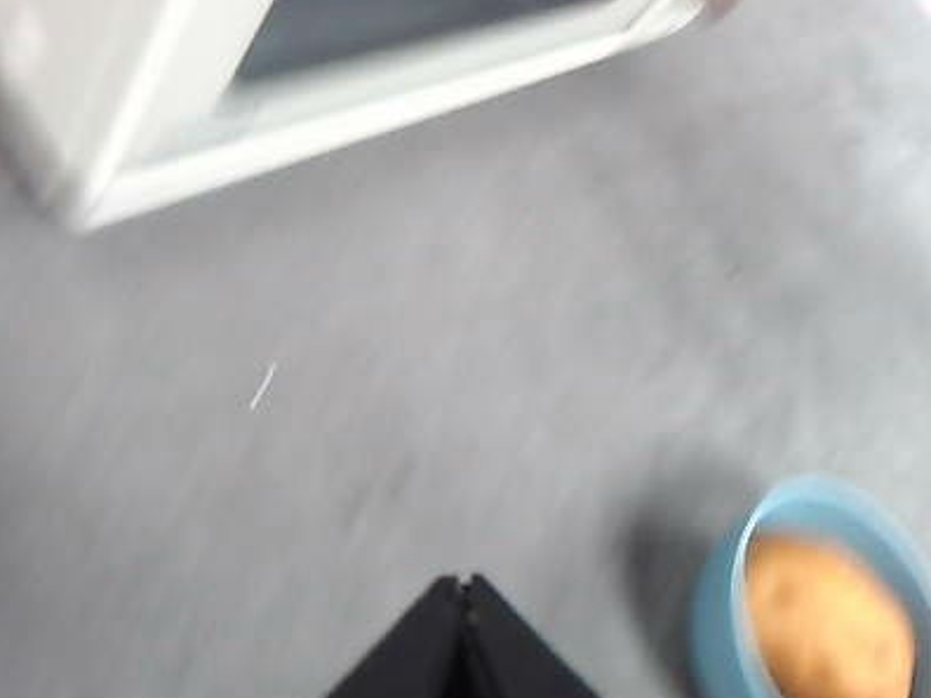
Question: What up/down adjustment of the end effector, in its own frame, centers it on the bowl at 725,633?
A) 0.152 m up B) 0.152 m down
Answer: B) 0.152 m down

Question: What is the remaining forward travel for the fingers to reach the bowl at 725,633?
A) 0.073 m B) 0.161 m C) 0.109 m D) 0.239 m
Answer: D) 0.239 m

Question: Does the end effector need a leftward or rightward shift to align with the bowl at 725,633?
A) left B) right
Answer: B) right

